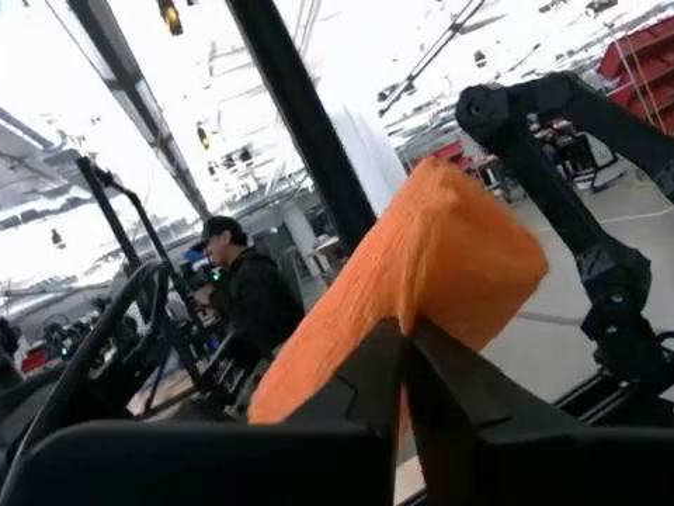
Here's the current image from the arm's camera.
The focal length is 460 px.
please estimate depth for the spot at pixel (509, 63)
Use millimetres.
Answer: 4641 millimetres or so.
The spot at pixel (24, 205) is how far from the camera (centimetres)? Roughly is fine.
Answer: Around 420 centimetres.
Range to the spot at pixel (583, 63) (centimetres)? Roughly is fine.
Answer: Its depth is about 438 centimetres.
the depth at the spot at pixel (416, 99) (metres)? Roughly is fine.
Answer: I'd say 4.83 metres.
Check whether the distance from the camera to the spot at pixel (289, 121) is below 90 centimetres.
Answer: Yes
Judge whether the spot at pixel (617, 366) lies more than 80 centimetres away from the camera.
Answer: No
